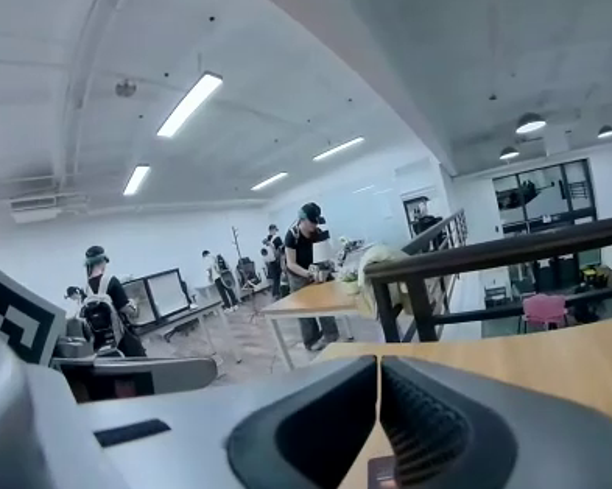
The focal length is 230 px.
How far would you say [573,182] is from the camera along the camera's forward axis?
3.413m

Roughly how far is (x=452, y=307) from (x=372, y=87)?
85.19 inches

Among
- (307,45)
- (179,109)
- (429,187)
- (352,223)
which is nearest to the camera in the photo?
(179,109)

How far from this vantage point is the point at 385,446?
334mm

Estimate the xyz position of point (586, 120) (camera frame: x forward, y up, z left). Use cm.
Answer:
(258.5, 317.0, -634.5)

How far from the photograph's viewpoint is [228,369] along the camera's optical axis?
282.1cm

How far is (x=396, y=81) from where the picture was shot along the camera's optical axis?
144.4cm

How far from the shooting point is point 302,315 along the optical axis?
151.2 centimetres

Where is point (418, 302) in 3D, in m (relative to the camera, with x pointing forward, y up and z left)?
(0.723, -0.205, -0.374)

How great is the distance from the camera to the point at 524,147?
4088 millimetres

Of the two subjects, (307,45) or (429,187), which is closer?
(307,45)

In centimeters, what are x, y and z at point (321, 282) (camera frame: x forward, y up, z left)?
(212.5, -34.4, -13.3)

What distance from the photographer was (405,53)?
257.0 cm

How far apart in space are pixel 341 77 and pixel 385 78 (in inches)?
105.82

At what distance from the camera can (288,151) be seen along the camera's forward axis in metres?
6.108

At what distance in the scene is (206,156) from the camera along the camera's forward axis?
5.527 m

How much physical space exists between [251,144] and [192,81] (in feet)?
7.834

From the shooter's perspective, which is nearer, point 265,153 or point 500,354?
point 500,354

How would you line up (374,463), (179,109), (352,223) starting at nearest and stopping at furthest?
(374,463) < (179,109) < (352,223)

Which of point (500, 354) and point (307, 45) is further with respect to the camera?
point (307, 45)

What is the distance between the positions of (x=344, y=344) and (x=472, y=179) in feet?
21.893

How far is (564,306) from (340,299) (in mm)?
1153

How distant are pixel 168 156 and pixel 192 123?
1.356 m
